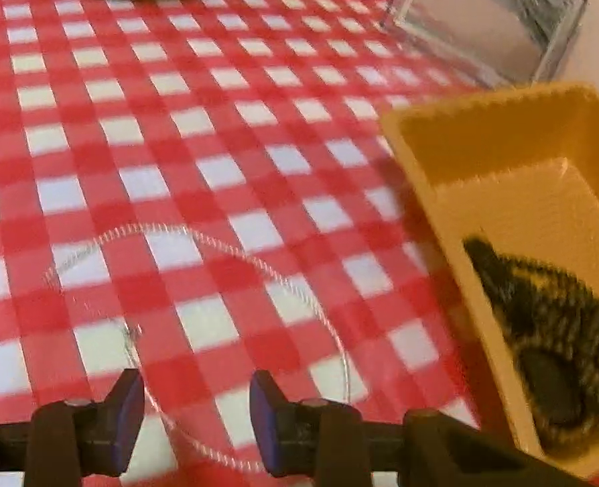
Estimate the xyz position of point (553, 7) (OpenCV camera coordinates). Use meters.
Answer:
(0.314, -0.273, 0.489)

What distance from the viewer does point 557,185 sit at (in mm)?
381

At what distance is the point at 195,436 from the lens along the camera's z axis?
0.207 metres

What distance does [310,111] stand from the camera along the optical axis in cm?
40.8

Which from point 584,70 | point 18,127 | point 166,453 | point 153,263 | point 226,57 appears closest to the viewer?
point 166,453

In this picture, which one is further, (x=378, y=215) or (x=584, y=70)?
(x=584, y=70)

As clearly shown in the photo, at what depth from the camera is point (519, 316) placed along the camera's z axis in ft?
0.899

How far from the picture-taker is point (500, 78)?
548mm

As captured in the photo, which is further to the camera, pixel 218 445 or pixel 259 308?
pixel 259 308

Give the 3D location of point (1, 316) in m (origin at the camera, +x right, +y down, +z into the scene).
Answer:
(-0.142, 0.035, 0.207)

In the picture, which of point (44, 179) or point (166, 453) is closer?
point (166, 453)

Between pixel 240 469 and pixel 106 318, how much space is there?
0.320 ft

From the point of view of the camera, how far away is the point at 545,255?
0.345 meters

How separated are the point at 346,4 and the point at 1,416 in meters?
0.616

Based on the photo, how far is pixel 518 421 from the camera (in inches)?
8.13

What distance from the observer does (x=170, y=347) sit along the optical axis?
232 millimetres

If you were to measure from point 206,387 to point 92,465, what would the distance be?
0.142m

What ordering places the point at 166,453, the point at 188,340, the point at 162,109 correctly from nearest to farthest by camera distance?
1. the point at 166,453
2. the point at 188,340
3. the point at 162,109

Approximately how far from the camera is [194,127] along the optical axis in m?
0.350

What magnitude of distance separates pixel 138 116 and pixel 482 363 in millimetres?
288

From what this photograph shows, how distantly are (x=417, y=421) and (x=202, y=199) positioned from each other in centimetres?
23.6

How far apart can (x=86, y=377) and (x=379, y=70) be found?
16.80 inches

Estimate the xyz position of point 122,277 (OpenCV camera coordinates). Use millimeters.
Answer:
(-92, 18, 248)
